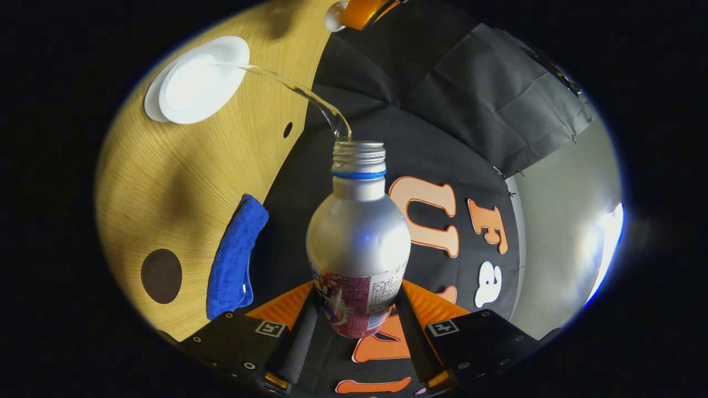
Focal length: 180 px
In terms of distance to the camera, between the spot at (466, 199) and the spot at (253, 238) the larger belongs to the spot at (466, 199).
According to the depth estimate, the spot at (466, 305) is fifty centimetres from the camera.
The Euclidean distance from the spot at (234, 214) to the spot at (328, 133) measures fifty-eight centimetres.
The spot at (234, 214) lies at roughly thirty-five centimetres from the camera.
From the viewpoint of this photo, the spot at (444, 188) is seventy-four centimetres away.
